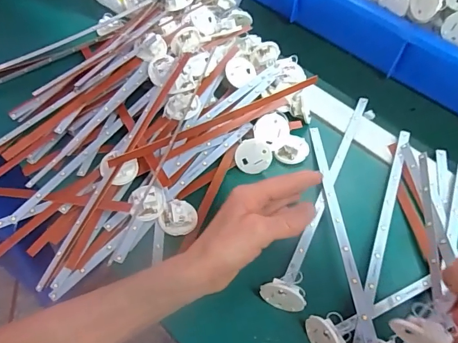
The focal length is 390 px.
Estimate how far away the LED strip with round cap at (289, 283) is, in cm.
40.7
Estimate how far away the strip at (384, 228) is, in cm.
39.8
